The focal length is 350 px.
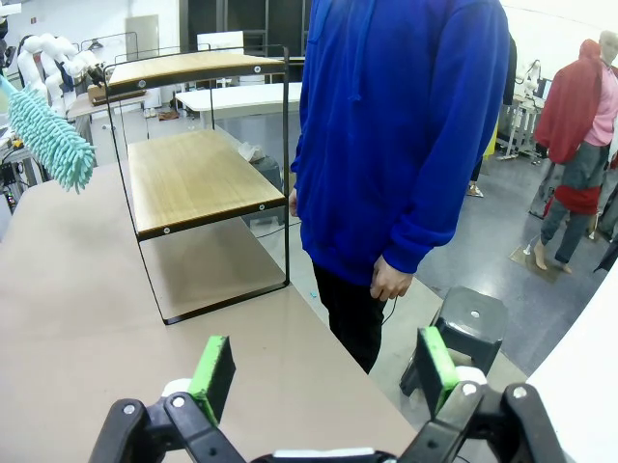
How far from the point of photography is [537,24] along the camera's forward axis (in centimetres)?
368.1

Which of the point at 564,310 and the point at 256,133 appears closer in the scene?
the point at 564,310

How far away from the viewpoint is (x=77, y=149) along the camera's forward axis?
1.742 ft

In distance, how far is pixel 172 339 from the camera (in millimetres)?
457

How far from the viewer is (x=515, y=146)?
13.345ft

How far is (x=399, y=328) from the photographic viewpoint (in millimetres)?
1544

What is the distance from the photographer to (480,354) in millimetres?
1040

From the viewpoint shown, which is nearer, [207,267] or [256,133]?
[207,267]

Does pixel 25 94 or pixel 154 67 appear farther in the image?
pixel 25 94

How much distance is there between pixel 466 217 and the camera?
2.416 meters

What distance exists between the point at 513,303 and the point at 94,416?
1.900 metres

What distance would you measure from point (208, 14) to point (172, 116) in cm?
300.7

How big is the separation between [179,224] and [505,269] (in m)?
2.026

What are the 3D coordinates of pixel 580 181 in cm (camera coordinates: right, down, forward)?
(157.3, -34.1, 156.5)

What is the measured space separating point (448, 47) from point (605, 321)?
575mm

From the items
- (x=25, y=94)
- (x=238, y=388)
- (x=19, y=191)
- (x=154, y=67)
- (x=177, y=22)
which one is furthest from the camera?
(x=177, y=22)

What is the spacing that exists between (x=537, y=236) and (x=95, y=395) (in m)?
2.727

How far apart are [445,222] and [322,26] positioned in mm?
451

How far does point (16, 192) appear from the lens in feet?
5.693

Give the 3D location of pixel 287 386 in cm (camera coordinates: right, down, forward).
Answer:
(-2.8, 18.2, 40.8)

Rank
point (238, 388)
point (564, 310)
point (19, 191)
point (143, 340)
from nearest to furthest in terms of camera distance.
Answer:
point (238, 388), point (143, 340), point (564, 310), point (19, 191)

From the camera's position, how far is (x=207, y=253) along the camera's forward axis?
24.95 inches

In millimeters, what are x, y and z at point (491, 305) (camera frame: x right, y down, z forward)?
(674, 241, 1160)
